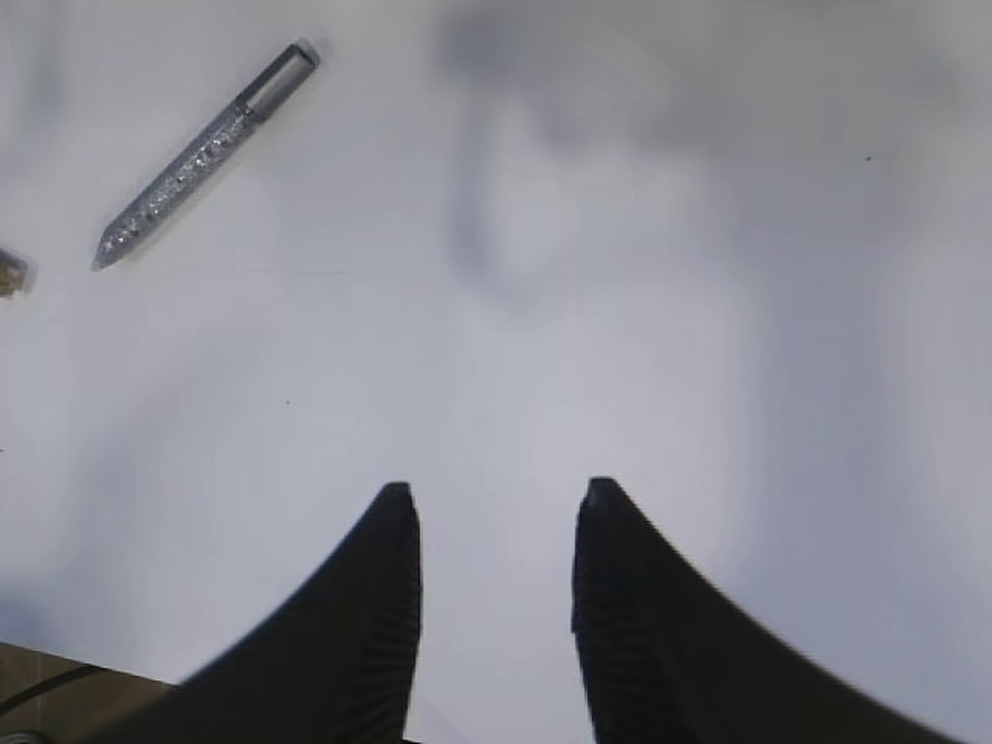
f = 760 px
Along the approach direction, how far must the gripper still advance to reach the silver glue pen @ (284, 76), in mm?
220 mm.

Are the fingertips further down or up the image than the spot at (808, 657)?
Up.

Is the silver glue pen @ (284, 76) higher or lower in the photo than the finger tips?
Higher.

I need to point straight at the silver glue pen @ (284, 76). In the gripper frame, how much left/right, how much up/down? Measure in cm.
Left 7.7 cm, up 4.4 cm.

